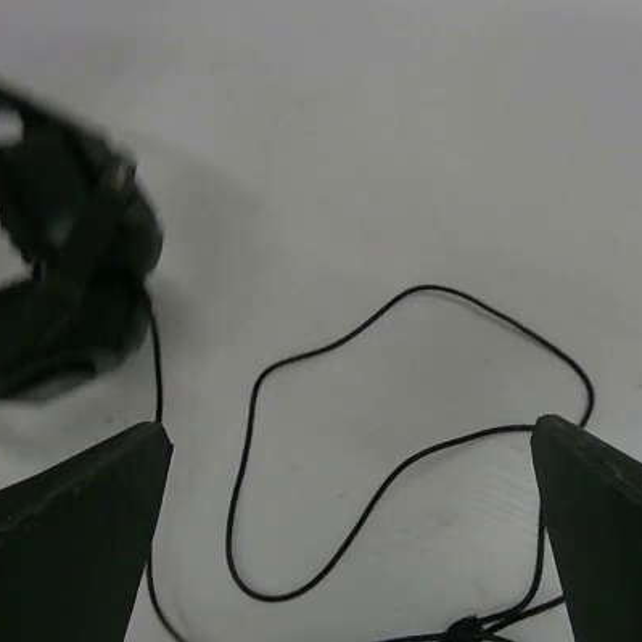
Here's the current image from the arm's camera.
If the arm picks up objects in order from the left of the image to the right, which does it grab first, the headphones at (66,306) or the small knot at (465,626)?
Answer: The headphones.
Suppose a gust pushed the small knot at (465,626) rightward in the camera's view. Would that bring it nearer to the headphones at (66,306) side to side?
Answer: No.
